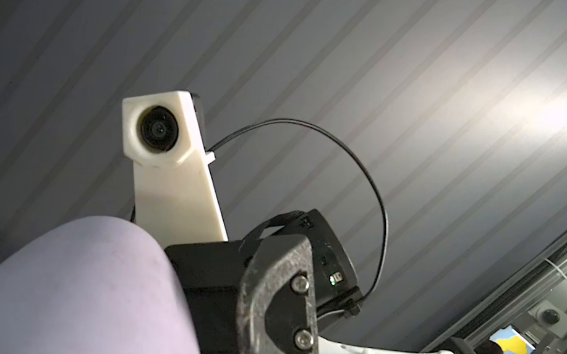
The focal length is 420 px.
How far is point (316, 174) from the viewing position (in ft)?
2.169

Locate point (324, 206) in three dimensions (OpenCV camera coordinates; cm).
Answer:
(6.0, 4.6, 67.6)

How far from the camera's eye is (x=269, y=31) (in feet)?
1.961

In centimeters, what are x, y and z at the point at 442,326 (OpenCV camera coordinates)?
(27.4, 25.1, 77.5)

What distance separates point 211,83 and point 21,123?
0.918 feet

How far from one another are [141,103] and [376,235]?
568 mm

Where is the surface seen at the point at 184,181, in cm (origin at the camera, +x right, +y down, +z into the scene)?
(-5.0, 0.2, 20.1)

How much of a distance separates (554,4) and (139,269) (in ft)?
2.382

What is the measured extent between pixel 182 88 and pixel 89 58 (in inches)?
5.28

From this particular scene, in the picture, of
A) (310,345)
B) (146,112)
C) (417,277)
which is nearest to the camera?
(310,345)

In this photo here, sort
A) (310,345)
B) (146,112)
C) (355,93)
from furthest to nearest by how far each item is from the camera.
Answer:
(355,93) > (146,112) > (310,345)

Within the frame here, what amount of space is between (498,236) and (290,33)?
18.14 inches

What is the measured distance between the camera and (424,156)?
686 mm

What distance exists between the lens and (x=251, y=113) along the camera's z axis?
0.619m

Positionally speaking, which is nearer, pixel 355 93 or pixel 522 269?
pixel 355 93

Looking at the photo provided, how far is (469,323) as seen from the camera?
770 mm

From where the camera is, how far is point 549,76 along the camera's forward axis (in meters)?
0.693

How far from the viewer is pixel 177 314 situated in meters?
0.111

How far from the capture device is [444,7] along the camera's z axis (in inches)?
25.09

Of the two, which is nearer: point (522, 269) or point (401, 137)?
point (401, 137)

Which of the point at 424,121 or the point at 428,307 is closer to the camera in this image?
the point at 424,121

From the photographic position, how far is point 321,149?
65.2cm

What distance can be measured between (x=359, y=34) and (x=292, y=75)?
0.104 metres
